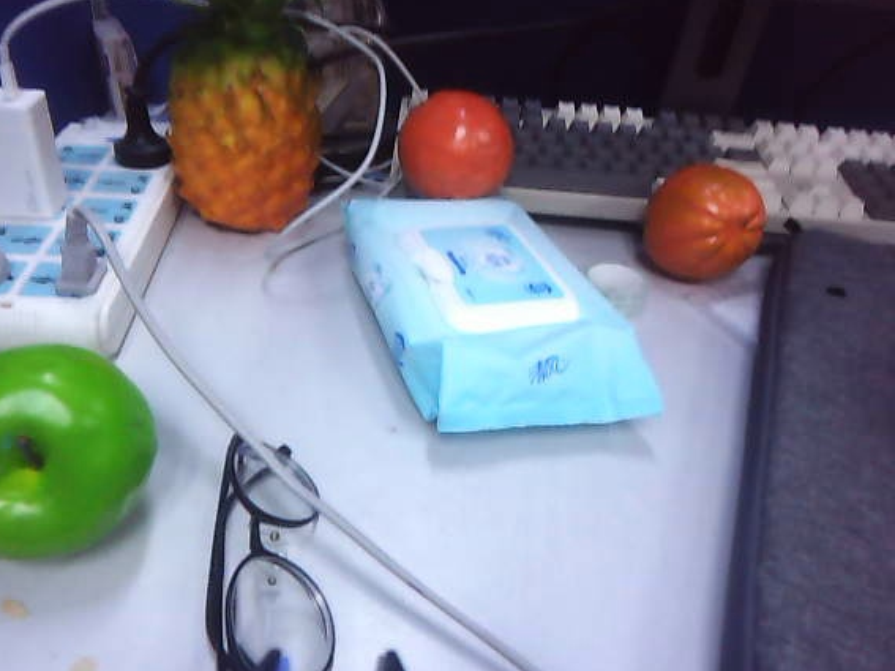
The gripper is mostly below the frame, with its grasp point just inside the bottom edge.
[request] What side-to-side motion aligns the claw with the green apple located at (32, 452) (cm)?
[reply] left by 12.8
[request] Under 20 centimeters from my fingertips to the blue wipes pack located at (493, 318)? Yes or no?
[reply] no
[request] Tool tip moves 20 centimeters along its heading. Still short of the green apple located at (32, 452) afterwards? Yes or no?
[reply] no
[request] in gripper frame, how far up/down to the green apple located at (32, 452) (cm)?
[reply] down by 7.3
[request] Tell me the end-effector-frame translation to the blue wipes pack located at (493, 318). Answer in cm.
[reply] right by 5.3, down by 7.4, forward by 27.3
